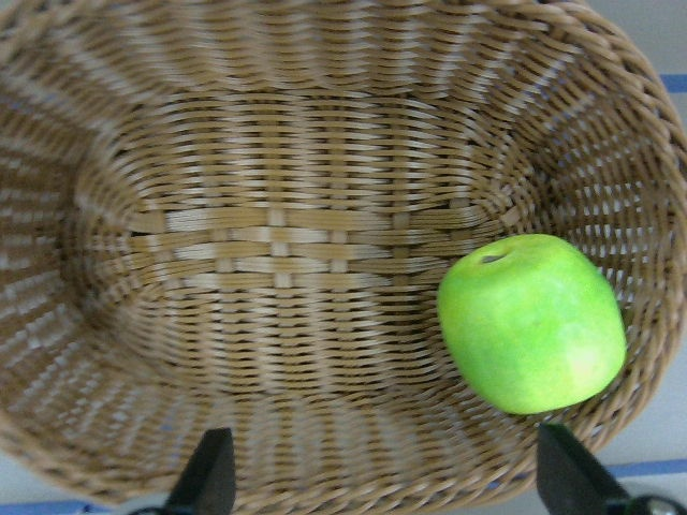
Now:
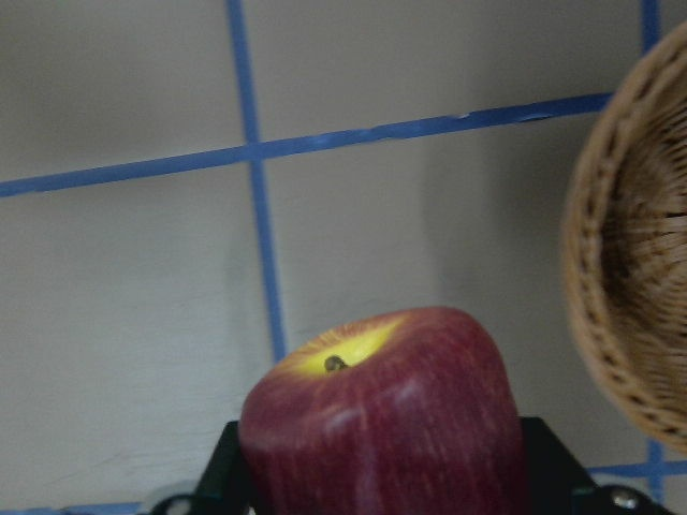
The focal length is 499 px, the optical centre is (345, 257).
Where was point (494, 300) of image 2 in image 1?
out of view
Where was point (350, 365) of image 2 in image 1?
moved
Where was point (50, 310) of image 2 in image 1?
out of view
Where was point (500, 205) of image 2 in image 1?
out of view
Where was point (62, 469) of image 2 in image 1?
out of view
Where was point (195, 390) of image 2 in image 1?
out of view
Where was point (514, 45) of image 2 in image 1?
out of view
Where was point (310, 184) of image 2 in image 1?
out of view
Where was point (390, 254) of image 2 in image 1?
out of view
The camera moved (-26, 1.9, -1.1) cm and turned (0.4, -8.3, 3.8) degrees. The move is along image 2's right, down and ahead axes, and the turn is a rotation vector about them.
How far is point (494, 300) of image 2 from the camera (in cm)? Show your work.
In image 1: out of view, so can't triangulate
Depth by eye: about 31.4 cm
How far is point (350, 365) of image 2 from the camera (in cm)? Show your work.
In image 1: it moved, so can't triangulate
Depth by eye: about 12.5 cm
